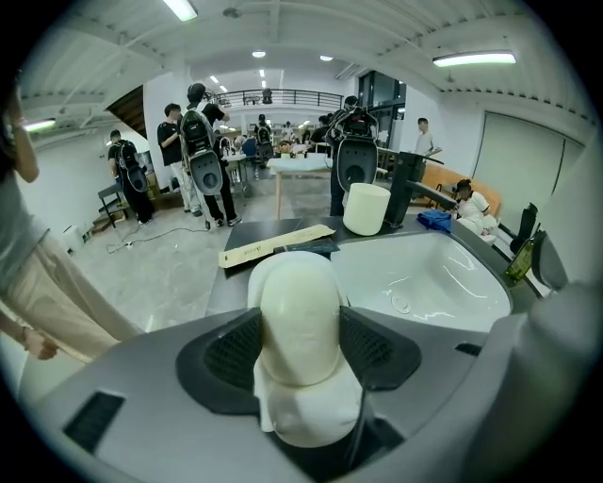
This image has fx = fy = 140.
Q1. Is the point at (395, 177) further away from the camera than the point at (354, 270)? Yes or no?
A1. yes

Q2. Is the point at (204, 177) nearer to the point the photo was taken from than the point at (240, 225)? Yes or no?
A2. no

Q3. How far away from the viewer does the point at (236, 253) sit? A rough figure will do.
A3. 9 inches

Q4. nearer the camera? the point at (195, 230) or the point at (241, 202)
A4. the point at (195, 230)

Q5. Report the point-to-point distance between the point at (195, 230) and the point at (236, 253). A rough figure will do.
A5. 86 inches

